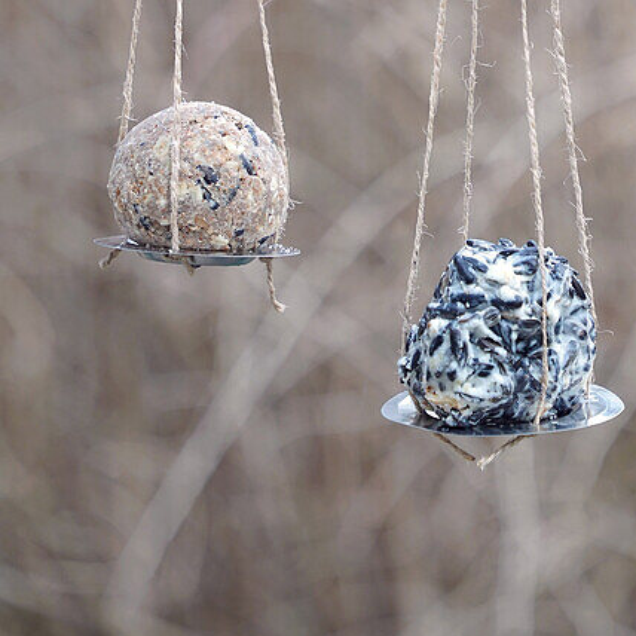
* **width of the pale seed ball near (205,182):** 2.5 in
